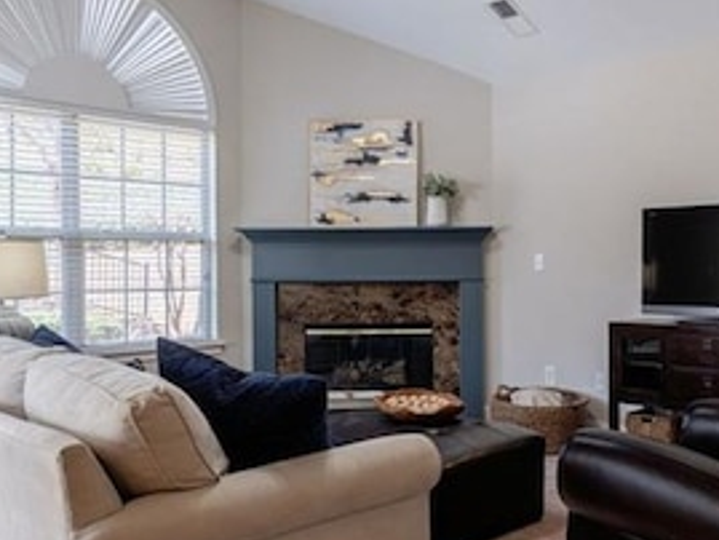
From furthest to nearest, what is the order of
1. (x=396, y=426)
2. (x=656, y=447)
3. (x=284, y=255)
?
(x=284, y=255) → (x=396, y=426) → (x=656, y=447)

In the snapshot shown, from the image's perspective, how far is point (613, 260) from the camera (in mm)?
4462

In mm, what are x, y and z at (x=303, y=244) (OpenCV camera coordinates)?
(-339, -173, 5274)

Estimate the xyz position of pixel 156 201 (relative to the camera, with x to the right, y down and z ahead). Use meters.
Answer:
(-1.25, -0.44, 5.15)

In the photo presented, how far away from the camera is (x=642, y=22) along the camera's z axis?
4.00 metres

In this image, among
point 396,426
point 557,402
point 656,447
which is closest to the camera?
point 656,447

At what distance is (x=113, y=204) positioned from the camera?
500cm

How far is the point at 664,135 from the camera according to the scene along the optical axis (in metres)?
4.18

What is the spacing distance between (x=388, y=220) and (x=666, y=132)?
6.32 feet

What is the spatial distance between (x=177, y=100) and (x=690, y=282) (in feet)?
11.2

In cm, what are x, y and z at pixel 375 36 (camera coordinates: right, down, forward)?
(14, -158, 519)

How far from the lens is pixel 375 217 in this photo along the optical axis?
5.24 meters

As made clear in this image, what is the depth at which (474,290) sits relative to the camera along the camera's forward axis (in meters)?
5.15

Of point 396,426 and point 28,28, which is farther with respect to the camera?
point 28,28

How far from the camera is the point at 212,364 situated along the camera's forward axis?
208 centimetres

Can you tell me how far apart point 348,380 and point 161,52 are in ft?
8.07

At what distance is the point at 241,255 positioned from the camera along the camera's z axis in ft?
17.8

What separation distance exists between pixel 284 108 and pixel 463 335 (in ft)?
6.49

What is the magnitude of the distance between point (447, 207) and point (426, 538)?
3.27m

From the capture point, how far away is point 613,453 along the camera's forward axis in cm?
195

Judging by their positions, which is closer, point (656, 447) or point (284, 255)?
point (656, 447)

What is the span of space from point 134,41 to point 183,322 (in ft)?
5.86

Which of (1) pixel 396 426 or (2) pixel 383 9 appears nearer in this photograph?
(1) pixel 396 426
